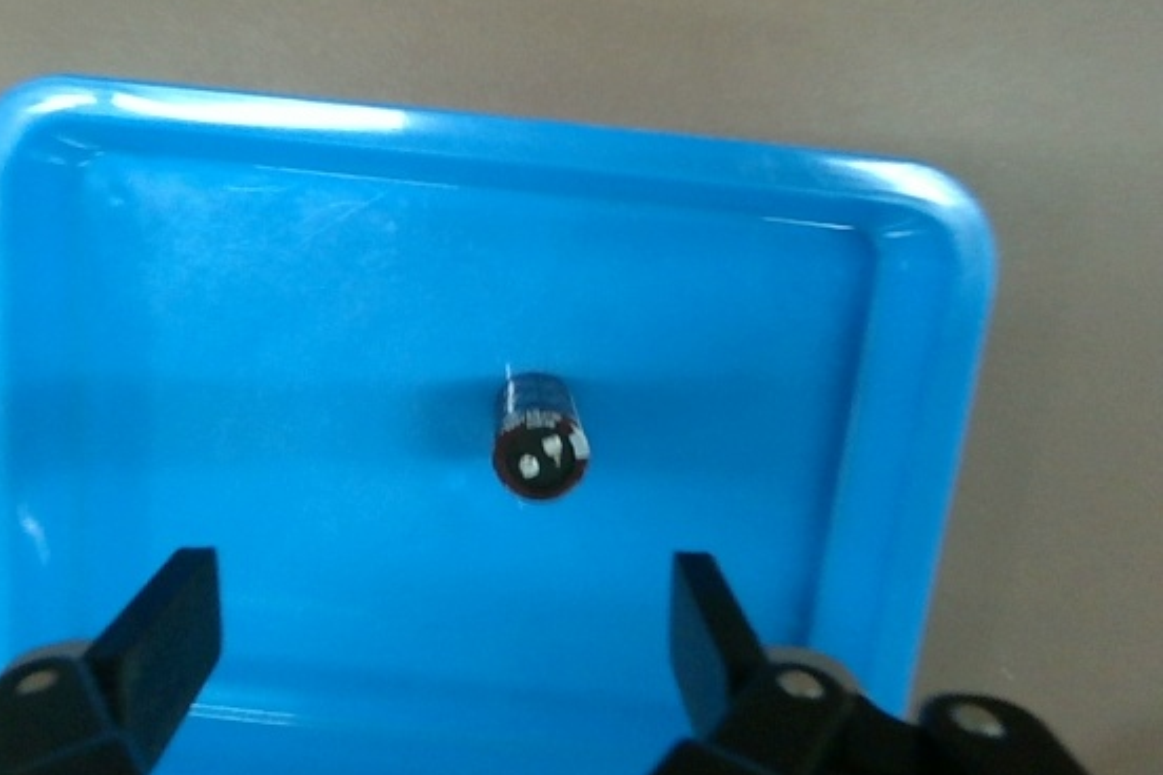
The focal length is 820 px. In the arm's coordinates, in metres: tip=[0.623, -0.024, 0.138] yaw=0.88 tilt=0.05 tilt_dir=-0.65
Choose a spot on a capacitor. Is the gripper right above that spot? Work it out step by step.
Capacitor: pixel (538, 434)
Spot straight below the gripper: (466, 411)
Offset right in the image ≈ 0.024 m
Offset up in the image ≈ 0.007 m (measured parallel to the ground, though from here the point appears below the landing spot)
Image right, in the arm's axes = (cos(yaw), sin(yaw)) = (cos(0.88), sin(0.88)) = (0.637, 0.771)
Image up, in the arm's axes = (-sin(yaw), cos(yaw)) = (-0.771, 0.637)
Move = offset right × image right + offset up × image up = 0.024 × (0.637, 0.771) + 0.007 × (-0.771, 0.637) = (0.010, 0.023) m
Goal = tip + move = (0.623, -0.024) + (0.010, 0.023) = (0.633, -0.001) m
Distance to move = √(0.010² + 0.023²) = 0.025 m
Lined up (within 0.02 m)? 0.025 ≥ 0.02, so no
